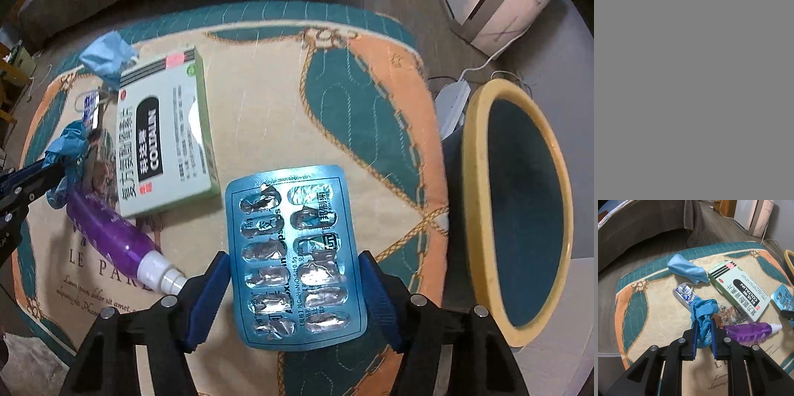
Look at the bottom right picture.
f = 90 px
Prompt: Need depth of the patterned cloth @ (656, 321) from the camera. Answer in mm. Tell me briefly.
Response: 161 mm.

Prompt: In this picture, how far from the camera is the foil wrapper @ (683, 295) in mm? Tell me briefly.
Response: Somewhere near 167 mm.

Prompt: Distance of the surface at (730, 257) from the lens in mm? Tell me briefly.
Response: Its depth is about 204 mm.

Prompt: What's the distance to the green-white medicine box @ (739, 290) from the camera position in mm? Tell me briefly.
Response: Depth: 151 mm.

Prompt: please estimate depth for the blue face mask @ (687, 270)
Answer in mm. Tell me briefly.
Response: Roughly 161 mm.

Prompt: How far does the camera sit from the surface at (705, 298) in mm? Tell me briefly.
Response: 174 mm, roughly.

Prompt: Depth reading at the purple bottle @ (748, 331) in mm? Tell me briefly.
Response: That's 118 mm.

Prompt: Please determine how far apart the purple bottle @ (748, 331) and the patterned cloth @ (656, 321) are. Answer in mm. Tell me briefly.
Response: I'd say 160 mm.

